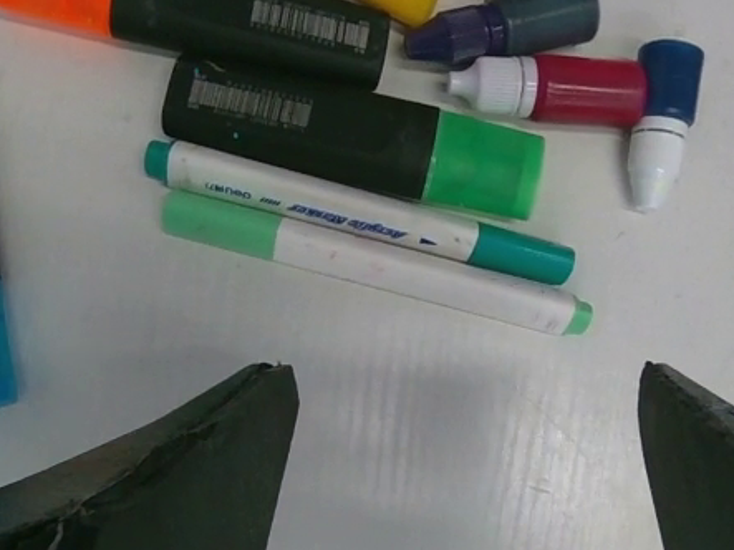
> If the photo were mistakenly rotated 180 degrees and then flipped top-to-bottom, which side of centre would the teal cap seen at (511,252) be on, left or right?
left
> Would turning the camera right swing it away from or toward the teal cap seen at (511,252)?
toward
